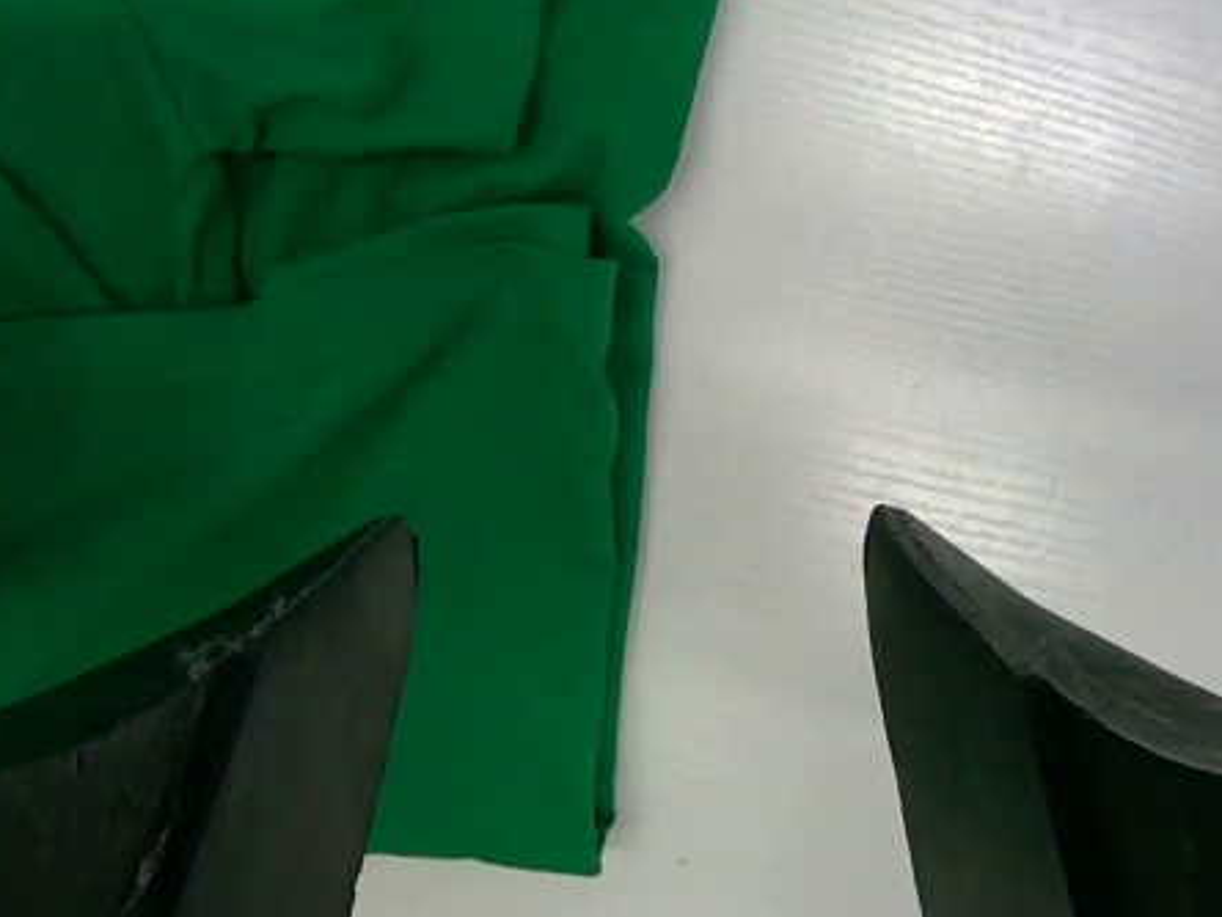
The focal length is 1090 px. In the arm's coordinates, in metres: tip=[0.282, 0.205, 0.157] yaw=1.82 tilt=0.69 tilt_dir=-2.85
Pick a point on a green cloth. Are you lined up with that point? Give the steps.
Green cloth: pixel (265, 56)
Spot straight below the gripper: (675, 377)
Error right in the picture ≈ -0.093 m
Error up in the picture ≈ 0.079 m
Picture right, in the arm's axes = (cos(yaw), sin(yaw)) = (cos(1.82), sin(1.82)) = (-0.247, 0.969)
Picture up, in the arm's axes = (-sin(yaw), cos(yaw)) = (-0.969, -0.247)
Move = error right * picture right + error up * picture up = -0.093 * (-0.247, 0.969) + 0.079 * (-0.969, -0.247) = (-0.054, -0.110) m
Goal = tip + move = (0.282, 0.205) + (-0.054, -0.110) = (0.228, 0.095) m
Distance to move = sqrt((-0.054)^2 + (-0.110)^2) = 0.123 m
Lined up (within 0.02 m)? 0.123 >= 0.02, so no
